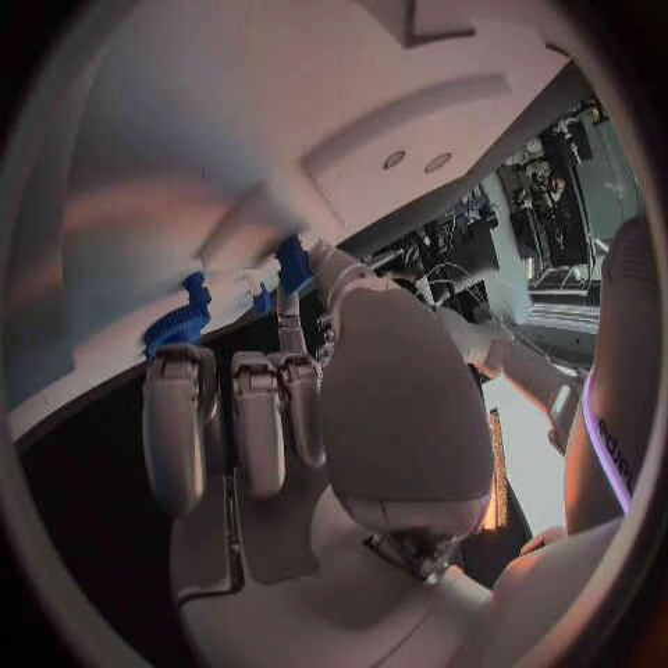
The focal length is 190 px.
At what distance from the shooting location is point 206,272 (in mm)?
101

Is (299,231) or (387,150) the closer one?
(387,150)

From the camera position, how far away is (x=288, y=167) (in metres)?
0.07

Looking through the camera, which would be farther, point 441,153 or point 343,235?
point 343,235

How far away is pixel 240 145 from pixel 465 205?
1.44 metres

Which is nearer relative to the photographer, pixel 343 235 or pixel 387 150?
pixel 387 150

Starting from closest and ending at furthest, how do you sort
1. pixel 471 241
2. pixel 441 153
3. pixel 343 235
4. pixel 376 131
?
pixel 376 131
pixel 441 153
pixel 343 235
pixel 471 241

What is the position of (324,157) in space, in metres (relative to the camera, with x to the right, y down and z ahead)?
(-0.002, -0.059, 0.065)

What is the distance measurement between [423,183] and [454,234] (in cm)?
134.0

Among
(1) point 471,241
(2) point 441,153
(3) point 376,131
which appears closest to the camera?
(3) point 376,131

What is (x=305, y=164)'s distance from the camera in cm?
6.8

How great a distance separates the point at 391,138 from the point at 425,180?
89mm

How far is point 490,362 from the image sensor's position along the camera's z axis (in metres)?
0.39

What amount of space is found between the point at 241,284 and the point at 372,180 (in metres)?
0.14

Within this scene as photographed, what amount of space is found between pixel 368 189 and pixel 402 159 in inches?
1.07

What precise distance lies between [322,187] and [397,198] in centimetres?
10.3

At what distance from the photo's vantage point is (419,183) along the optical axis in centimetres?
12.7

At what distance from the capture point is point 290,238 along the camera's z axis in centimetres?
11.7

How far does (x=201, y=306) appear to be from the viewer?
9.8 cm

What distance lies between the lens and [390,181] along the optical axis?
10.4 cm

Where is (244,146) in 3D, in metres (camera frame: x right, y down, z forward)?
(-0.028, -0.049, 0.045)

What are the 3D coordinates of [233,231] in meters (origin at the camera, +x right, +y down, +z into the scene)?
(-0.045, -0.038, 0.074)

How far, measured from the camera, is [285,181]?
0.07 metres
